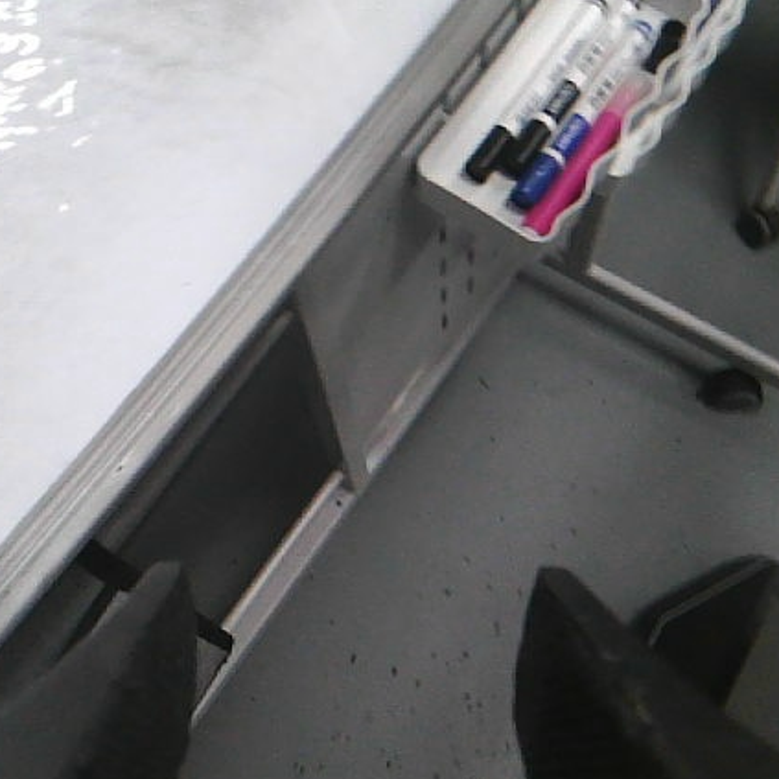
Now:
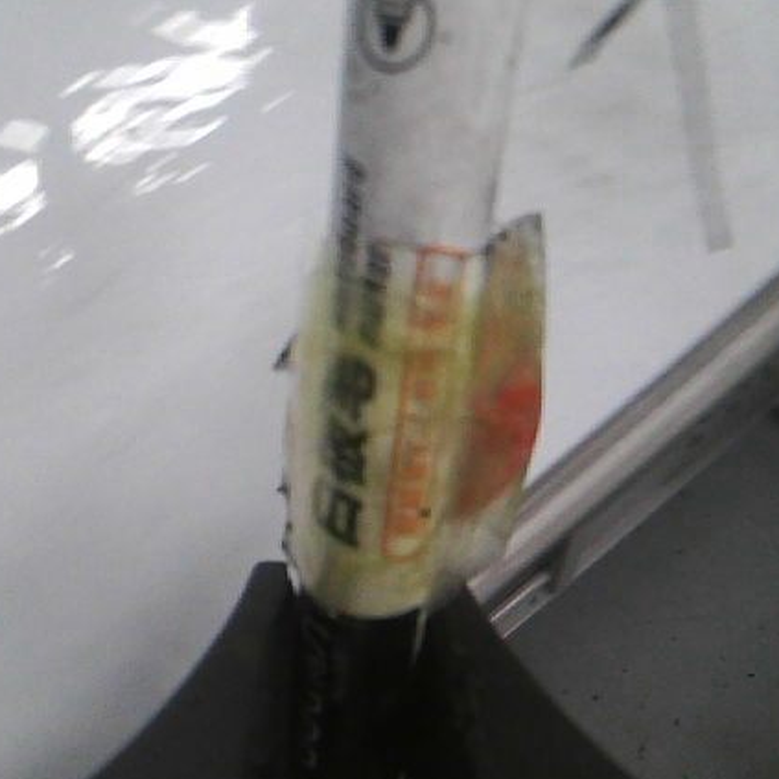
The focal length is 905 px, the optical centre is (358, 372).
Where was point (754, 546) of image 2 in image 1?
[553, 412]
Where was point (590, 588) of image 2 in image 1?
[421, 485]
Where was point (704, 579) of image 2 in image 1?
[517, 451]
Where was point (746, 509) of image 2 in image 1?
[541, 381]
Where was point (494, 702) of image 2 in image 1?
on the gripper
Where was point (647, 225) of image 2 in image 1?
[224, 99]
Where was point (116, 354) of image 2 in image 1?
out of view
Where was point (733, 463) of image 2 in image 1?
[523, 344]
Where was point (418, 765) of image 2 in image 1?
on the gripper
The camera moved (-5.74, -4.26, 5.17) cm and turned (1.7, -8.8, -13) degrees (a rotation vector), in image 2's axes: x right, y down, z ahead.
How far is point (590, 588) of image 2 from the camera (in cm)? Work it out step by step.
Same point in image 1: (421, 485)
Lens distortion: small
Without the rotation = (421, 485) rotated by (-1.7, 8.8, 13) degrees = (532, 542)
Disparity in x = 532 - 590 = -58 px
Pixels from centre = 532 - 358 = 174 px
Depth = (focal length * move right - pixels from centre * move ahead) / disparity = (905 * (-5.74) - 174 * 5.17) / (-58) = (-5194.7 - 899.58) / (-58) = -6094.28 / (-58) = 105.1 cm
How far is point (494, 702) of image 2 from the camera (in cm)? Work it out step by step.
Same point in image 1: it moves with the camera, so can't triangulate
Estimated depth ≈ 8.2 cm
